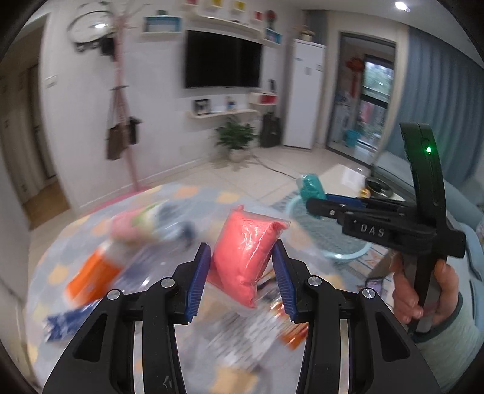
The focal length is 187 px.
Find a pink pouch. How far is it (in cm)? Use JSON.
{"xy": [247, 253], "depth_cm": 11.0}
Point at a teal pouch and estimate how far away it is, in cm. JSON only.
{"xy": [311, 186], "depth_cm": 20.5}
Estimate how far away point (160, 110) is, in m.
1.48
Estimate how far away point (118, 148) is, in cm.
113.3
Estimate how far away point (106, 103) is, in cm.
107.8
